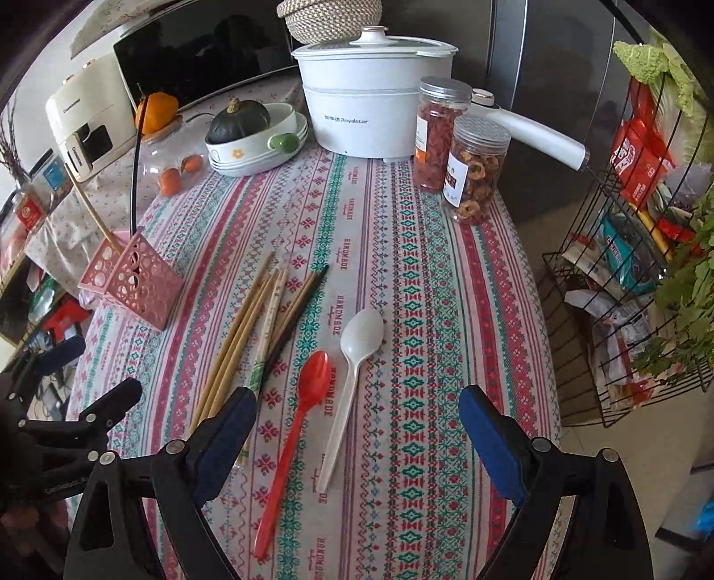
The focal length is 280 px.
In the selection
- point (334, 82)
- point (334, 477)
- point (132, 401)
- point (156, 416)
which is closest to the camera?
point (132, 401)

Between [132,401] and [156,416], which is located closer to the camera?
[132,401]

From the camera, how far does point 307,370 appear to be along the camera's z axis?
216mm

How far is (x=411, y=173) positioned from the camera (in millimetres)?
340

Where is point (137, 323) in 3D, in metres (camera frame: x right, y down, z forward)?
(-0.275, 0.011, 0.260)

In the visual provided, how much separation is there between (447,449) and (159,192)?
23.31 inches

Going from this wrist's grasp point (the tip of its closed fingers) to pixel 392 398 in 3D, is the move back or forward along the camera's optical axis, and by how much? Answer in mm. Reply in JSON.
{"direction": "forward", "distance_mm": 79}

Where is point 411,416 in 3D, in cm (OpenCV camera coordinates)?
(4.1, 7.9, 19.9)

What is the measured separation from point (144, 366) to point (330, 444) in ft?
0.729

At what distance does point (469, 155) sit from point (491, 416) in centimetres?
23.5

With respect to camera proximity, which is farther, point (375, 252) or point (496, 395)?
point (375, 252)

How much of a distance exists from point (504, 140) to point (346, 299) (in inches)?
8.47

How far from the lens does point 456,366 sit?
0.707 ft

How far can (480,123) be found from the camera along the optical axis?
0.201 metres

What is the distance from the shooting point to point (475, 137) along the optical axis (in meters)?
0.194

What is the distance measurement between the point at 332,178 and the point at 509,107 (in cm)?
34.8

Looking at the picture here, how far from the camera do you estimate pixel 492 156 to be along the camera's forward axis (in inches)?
8.10

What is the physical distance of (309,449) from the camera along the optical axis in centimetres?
19.2

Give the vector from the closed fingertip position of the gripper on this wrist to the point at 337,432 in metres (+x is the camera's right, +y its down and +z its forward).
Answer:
(-0.017, 0.054, 0.066)

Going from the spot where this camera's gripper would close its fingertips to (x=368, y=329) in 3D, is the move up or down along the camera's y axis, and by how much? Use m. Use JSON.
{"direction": "up", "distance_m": 0.024}

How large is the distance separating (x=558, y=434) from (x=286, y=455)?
0.228m

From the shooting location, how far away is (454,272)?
0.261 meters

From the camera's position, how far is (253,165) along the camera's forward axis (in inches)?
13.16

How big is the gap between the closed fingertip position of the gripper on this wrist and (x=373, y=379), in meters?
0.089

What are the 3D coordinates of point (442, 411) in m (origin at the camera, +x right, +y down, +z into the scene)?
(0.066, 0.076, 0.198)

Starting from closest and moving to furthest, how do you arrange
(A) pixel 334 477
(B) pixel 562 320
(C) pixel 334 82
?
(A) pixel 334 477 < (C) pixel 334 82 < (B) pixel 562 320
